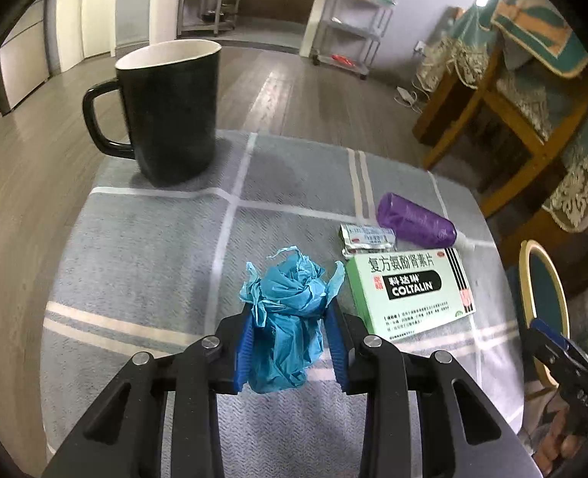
Which of the surface at <272, 123> and the small foil sachet is at the greater distance from the camera? Answer in a sentence. The surface at <272, 123> is deeper.
Determine whether the surface at <434, 97> or the surface at <456, 282> is closer to the camera. Tell me briefly. The surface at <456, 282>, by the look of it.
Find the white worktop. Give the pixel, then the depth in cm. I can't tell, because I don't see any white worktop.
Along the viewing direction, how far away is the purple bottle? Round it. Tell me briefly. 20 cm from the camera.
Looking at this photo, what's the depth of the surface at <325, 252>? Round it. Tell me briefly. Close to 19 cm.
The grey checked tablecloth located at <142, 258> — depth? Round it. Tell me briefly. About 15 cm from the camera.
